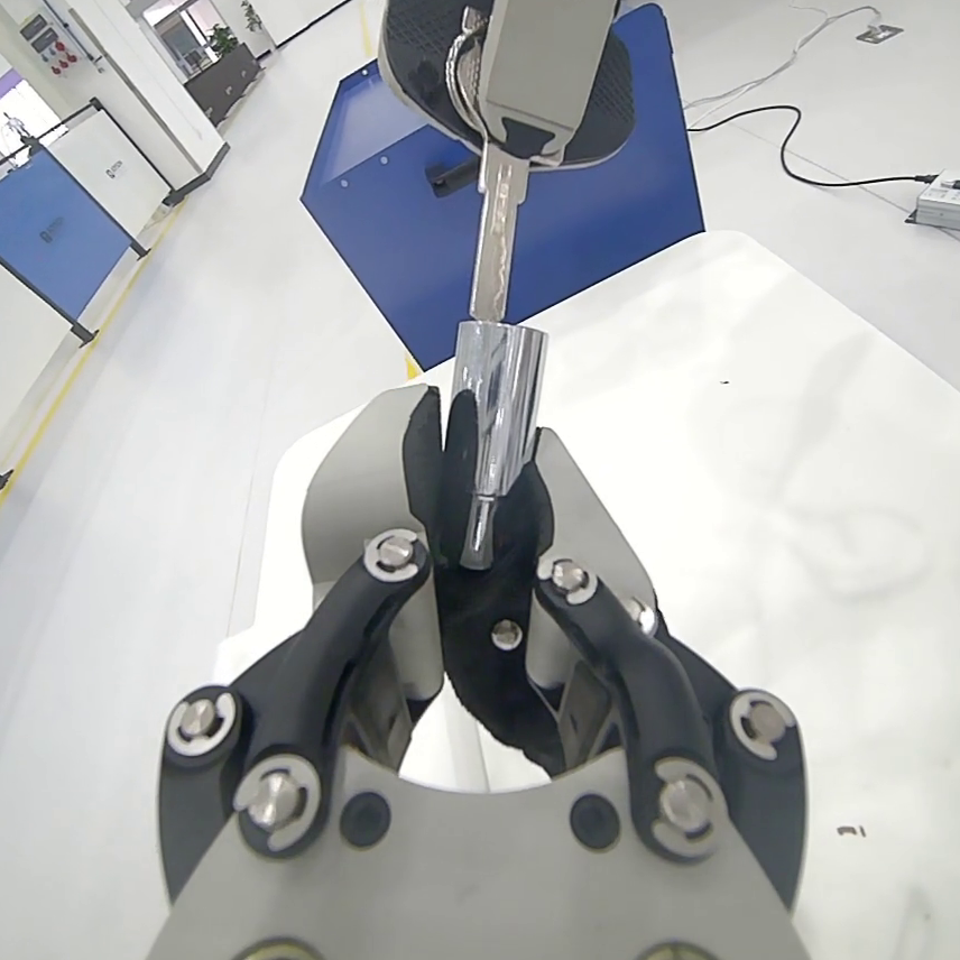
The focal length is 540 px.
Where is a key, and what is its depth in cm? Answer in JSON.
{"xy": [497, 234], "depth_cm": 11.7}
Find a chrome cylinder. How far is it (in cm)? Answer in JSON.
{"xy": [502, 399], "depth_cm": 10.8}
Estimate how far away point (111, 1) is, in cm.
447.1
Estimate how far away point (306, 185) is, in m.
0.601
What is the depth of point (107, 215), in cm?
442.1
